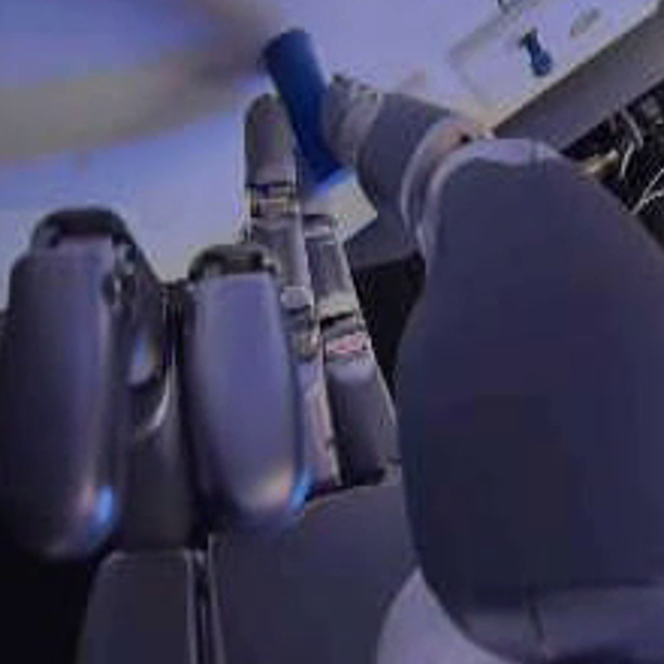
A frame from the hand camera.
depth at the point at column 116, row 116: 13 centimetres
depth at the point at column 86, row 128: 12 centimetres
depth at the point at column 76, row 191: 15 centimetres
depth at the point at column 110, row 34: 10 centimetres
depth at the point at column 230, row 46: 12 centimetres
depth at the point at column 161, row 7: 10 centimetres
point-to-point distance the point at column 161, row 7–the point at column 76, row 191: 8 centimetres
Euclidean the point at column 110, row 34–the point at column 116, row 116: 3 centimetres
